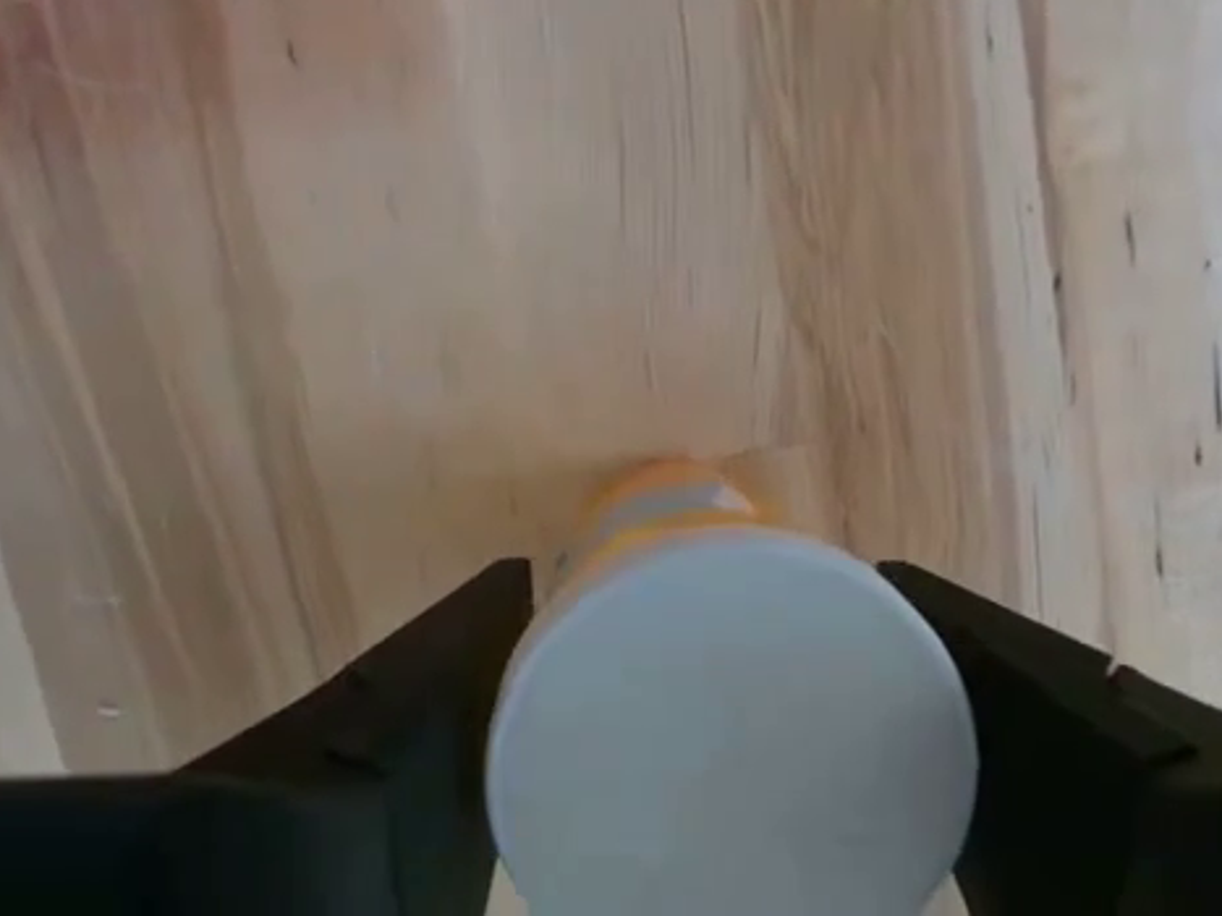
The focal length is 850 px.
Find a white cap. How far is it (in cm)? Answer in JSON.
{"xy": [733, 749], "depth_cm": 7.5}
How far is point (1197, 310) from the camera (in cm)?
14.1
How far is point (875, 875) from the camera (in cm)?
7.7
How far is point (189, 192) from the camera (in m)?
0.130
